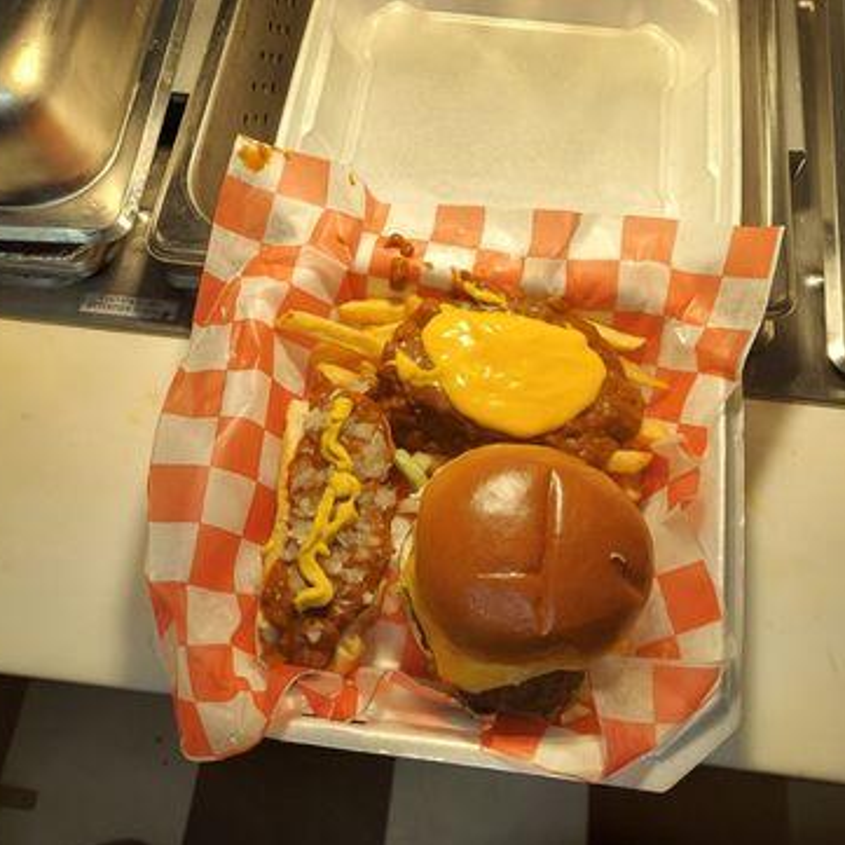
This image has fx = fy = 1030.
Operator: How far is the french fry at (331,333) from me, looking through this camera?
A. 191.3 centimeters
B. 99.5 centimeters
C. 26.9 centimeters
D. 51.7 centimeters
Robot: D
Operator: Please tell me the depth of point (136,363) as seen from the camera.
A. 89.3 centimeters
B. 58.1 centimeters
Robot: B
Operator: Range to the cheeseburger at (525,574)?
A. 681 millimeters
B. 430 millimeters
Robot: B
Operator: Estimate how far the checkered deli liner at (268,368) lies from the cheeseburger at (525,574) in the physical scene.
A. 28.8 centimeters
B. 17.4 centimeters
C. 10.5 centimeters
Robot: B
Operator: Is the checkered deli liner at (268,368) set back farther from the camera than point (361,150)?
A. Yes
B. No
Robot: B
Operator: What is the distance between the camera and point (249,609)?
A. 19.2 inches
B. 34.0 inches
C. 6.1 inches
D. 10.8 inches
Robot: A
